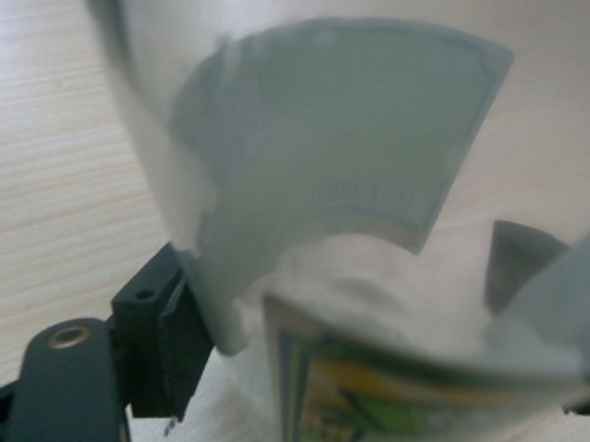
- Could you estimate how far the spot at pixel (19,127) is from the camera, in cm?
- approximately 19.7 centimetres
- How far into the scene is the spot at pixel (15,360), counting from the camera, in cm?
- approximately 13.1 centimetres
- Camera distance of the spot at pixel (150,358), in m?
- approximately 0.067 metres
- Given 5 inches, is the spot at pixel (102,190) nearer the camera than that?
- no
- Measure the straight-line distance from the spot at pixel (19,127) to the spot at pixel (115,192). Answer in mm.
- approximately 67 millimetres
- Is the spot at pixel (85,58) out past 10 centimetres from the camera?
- yes
